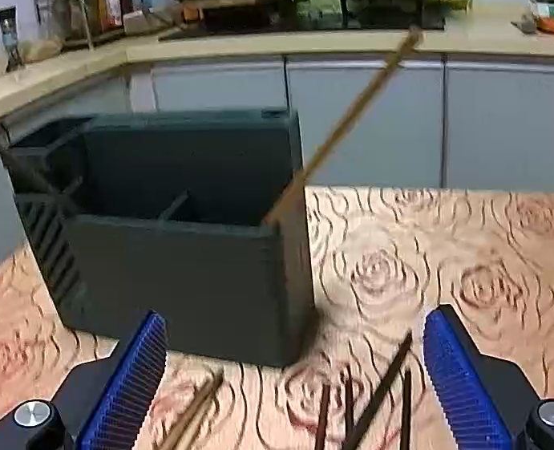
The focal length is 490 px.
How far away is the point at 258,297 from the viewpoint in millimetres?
304

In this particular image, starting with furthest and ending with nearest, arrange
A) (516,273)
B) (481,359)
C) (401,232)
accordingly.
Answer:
(401,232) > (516,273) > (481,359)

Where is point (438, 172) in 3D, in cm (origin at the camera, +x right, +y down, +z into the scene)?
(37.8, -12.0, 110.8)

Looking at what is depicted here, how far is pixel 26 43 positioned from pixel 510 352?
4.591 feet

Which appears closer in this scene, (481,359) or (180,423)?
(481,359)

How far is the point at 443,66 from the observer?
0.984 meters

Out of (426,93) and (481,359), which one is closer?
(481,359)

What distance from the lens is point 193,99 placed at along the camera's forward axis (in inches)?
47.54

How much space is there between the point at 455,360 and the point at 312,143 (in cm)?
109.8

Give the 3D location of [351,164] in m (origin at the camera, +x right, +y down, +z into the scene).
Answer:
(0.178, -0.145, 1.166)

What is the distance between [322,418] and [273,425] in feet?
0.101

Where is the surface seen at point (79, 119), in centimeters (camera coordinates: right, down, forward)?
(-15.8, -8.2, 36.6)

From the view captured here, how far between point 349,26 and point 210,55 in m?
0.340

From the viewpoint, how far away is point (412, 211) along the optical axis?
0.512 meters

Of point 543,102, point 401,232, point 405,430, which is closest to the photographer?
point 405,430

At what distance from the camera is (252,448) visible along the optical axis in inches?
10.87

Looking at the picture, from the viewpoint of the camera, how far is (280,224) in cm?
28.1

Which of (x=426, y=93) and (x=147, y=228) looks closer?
(x=147, y=228)

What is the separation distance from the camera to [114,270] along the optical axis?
332 millimetres

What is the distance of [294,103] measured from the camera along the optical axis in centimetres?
113.4

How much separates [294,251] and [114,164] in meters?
0.143

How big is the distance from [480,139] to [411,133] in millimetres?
160

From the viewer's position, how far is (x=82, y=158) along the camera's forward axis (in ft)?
1.102
